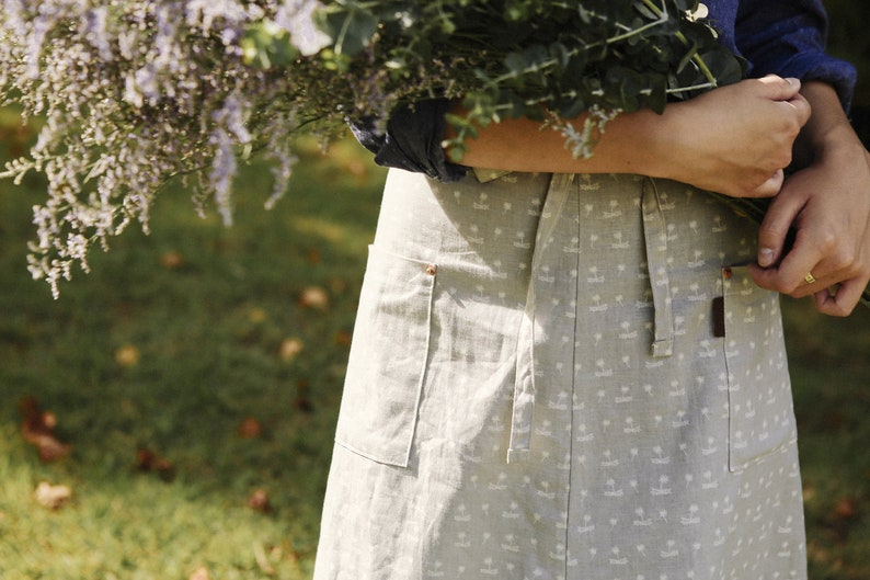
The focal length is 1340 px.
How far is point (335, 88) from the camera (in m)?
0.96
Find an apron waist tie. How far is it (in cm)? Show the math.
Location: (529, 322)
Edges: (512, 461), (556, 173)
Apparent span = √((556 - 512)² + (461 - 173)²) = 291 px
True span ≈ 24.1 cm
Depth = focal length × true span / apparent span = 1340 × 24.1 / 291 = 111.0 cm
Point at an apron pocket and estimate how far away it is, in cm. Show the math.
Location: (388, 360)
Edges: (373, 458), (399, 257)
Apparent span = √((399 - 373)² + (458 - 257)²) = 203 px
True span ≈ 17.8 cm
Depth = focal length × true span / apparent span = 1340 × 17.8 / 203 = 117.5 cm
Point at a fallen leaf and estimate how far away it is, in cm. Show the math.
Location: (42, 431)
Edges: (23, 399), (58, 458)
Apparent span = √((58 - 23)² + (458 - 399)²) = 69 px
True span ≈ 10.7 cm
Depth = focal length × true span / apparent span = 1340 × 10.7 / 69 = 207.8 cm
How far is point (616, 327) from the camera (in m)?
1.12
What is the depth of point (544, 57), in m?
0.92
